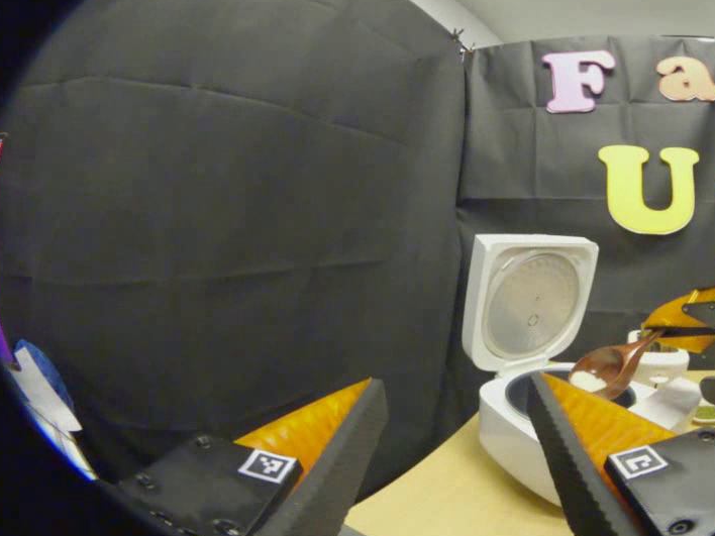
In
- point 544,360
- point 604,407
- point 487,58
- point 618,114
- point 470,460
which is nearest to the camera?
point 604,407

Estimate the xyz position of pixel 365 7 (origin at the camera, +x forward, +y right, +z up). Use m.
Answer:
(0.758, -0.072, 0.976)

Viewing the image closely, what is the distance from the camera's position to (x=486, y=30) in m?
2.205

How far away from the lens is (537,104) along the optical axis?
0.926 m

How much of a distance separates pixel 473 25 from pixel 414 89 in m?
2.294

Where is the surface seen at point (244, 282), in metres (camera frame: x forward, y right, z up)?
(0.694, -0.255, -0.039)

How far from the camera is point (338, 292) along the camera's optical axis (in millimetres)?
856

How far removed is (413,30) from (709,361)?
1731 mm

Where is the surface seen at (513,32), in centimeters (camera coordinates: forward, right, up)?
(213.3, 134.5, 270.7)

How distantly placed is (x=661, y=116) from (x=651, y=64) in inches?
11.77

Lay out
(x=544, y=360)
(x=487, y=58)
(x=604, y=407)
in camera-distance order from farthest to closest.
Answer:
(x=487, y=58) > (x=544, y=360) > (x=604, y=407)

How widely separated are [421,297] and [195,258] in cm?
71.1

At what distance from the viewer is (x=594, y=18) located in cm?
136.8

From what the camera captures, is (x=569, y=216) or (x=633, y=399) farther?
(x=569, y=216)

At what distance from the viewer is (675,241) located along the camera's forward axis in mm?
600

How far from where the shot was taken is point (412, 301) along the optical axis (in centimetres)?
102.1

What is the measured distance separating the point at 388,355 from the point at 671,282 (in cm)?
91.8

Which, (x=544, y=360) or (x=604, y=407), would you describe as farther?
(x=544, y=360)

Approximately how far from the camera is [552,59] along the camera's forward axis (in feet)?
2.847

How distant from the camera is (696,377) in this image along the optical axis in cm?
46.3

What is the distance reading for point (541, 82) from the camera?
90.9 centimetres

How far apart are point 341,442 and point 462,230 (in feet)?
3.684
